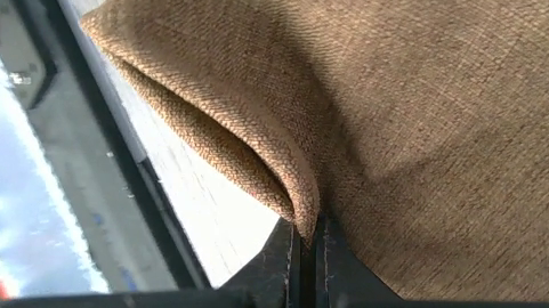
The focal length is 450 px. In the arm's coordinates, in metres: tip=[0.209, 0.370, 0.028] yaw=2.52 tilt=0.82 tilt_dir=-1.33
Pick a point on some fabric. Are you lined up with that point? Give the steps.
Fabric: at (452, 73)
Where the gripper would land if lowered vertically: (341, 210)
Error right in the picture ≈ 0.037 m
Error up in the picture ≈ 0.053 m
Picture right, in the arm's axes = (cos(yaw), sin(yaw)) = (cos(2.52), sin(2.52)) = (-0.813, 0.582)
Picture up, in the arm's axes = (-sin(yaw), cos(yaw)) = (-0.582, -0.813)
Move = error right * picture right + error up * picture up = 0.037 * (-0.813, 0.582) + 0.053 * (-0.582, -0.813) = (-0.061, -0.022) m
New position = tip + move = (0.209, 0.370) + (-0.061, -0.022) = (0.148, 0.348) m
Distance to move = sqrt((-0.061)^2 + (-0.022)^2) = 0.065 m
Lined up (within 0.02 m)? 0.065 >= 0.02, so no
